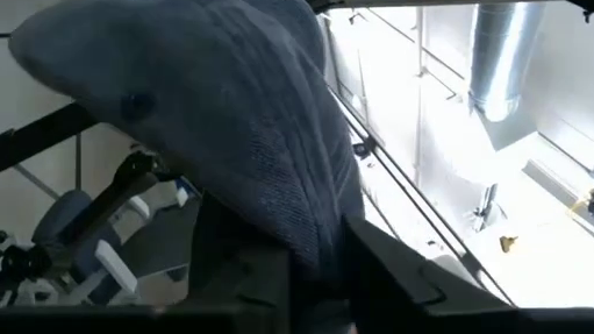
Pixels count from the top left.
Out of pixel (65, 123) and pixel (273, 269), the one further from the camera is pixel (65, 123).
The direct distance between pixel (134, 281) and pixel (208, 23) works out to 166 cm.
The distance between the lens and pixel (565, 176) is 246 cm.
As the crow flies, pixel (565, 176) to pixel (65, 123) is 281 cm.
